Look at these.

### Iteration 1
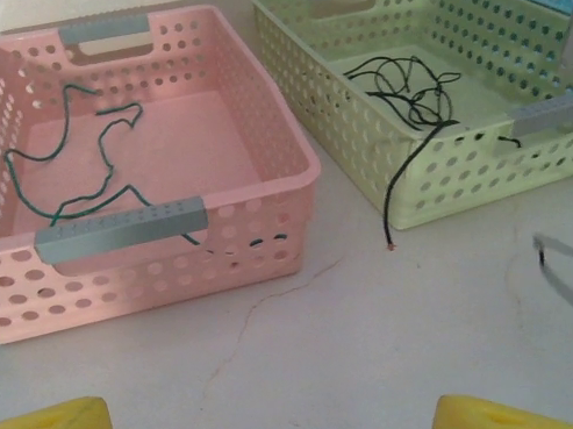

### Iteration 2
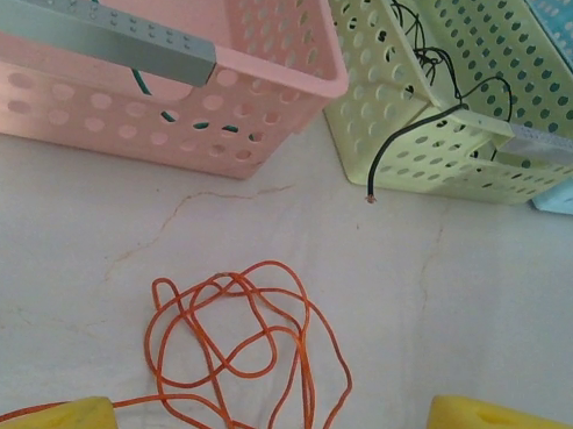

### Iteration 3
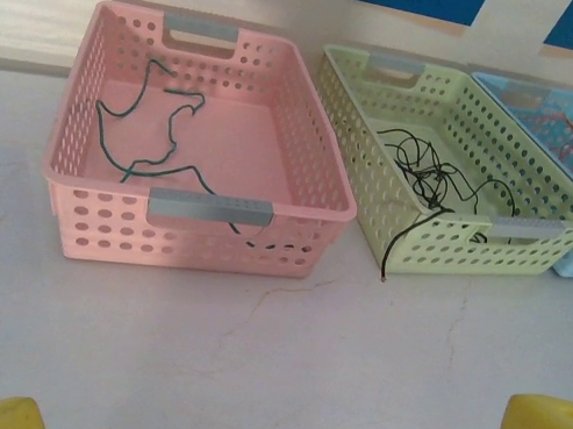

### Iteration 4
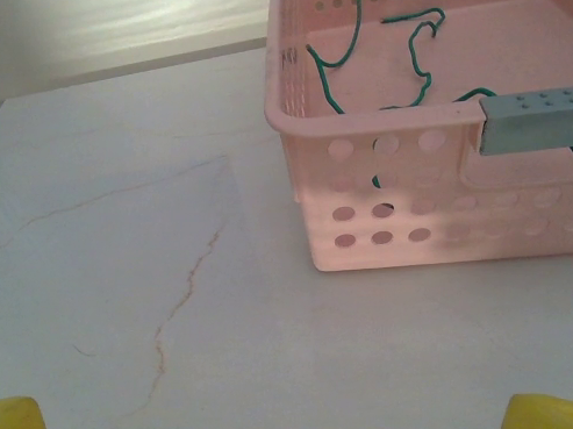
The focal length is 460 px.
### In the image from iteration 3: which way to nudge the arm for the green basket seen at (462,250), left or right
Compared with the jaws, the green basket seen at (462,250) is off to the right.

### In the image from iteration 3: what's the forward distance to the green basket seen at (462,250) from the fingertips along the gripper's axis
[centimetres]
The forward distance from the fingertips along the gripper's pointing direction to the green basket seen at (462,250) is 28.8 cm.

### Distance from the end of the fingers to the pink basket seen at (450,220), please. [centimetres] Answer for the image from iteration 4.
From the fingertips, the distance to the pink basket seen at (450,220) comes to 11.6 cm.

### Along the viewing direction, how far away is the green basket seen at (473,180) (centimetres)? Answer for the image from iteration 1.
The depth of the green basket seen at (473,180) is 30.0 cm.

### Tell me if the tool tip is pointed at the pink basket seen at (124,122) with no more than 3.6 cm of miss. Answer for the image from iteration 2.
no

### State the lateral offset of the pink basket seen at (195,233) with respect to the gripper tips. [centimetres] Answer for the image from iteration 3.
Taken left-right from the claw, the pink basket seen at (195,233) is located 5.1 cm left.

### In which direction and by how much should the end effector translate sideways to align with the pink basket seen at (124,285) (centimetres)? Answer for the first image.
The left/right displacement of the pink basket seen at (124,285) relative to the tool tip is 8.0 cm left.

